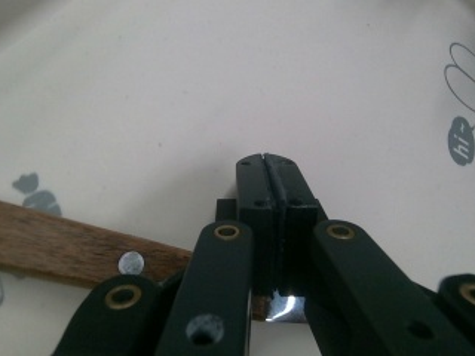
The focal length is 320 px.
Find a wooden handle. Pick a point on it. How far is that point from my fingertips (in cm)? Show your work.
Where the fingertips would meet: pixel (258, 183), depth ≈ 11.2 cm
Wooden handle: pixel (5, 229), depth ≈ 8.3 cm
Ahead = object depth − fingertip depth = 8.3 − 11.2 = -2.9 cm
Right of the fingertips ≈ -6.8 cm
Down from the fingertips ≈ 1.1 cm
Straight-line distance = √(ahead² + right² + down²) = √((-2.9)² + (-6.8)² + 1.1²) = 7.5 cm
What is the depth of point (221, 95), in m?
0.124
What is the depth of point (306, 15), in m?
0.156
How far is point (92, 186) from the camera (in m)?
0.097
